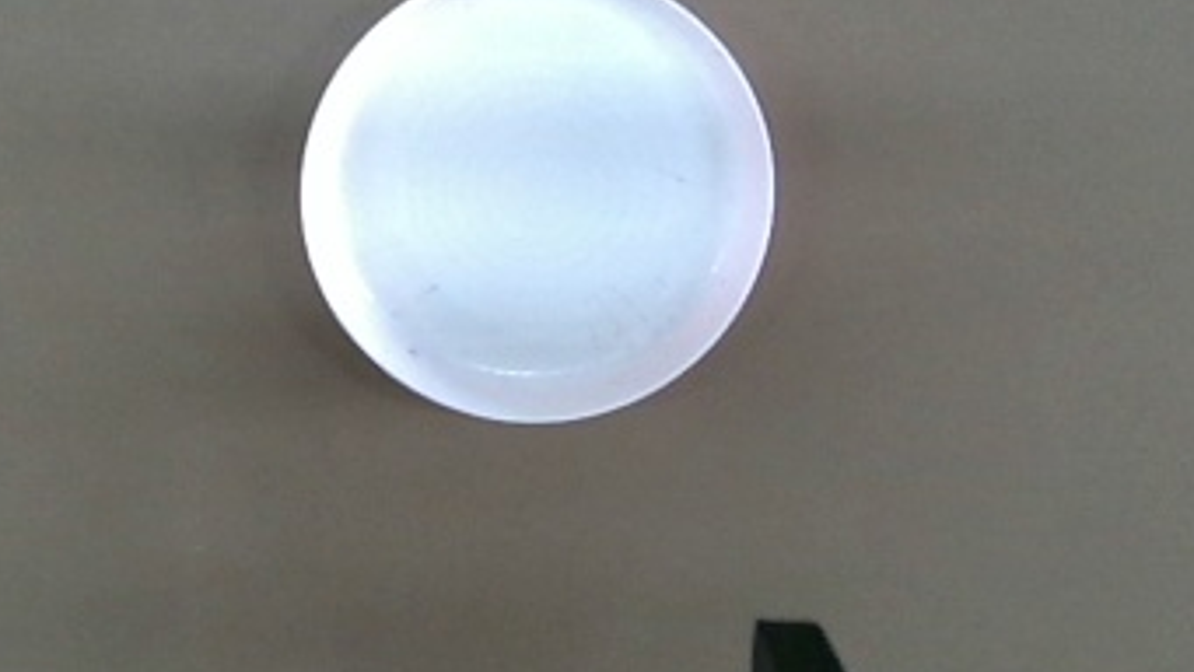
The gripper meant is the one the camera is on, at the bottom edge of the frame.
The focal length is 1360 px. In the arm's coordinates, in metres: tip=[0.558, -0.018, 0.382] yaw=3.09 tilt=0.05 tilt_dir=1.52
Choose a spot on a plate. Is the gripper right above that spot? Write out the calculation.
Plate: at (537, 169)
Going straight down, the gripper lands at: (419, 150)
Offset right in the image ≈ 0.047 m
Offset up in the image ≈ -0.009 m
Image right, in the arm's axes = (cos(yaw), sin(yaw)) = (cos(3.09), sin(3.09)) = (-0.999, 0.052)
Image up, in the arm's axes = (-sin(yaw), cos(yaw)) = (-0.052, -0.999)
Move = offset right · image right + offset up · image up = 0.047 · (-0.999, 0.052) + (-0.009) · (-0.052, -0.999) = (-0.046, 0.011) m
Target = tip + move = (0.558, -0.018) + (-0.046, 0.011) = (0.512, -0.007) m
Distance to move = √((-0.046)² + 0.011²) = 0.047 m
Lined up (within 0.02 m)? 0.047 ≥ 0.02, so no
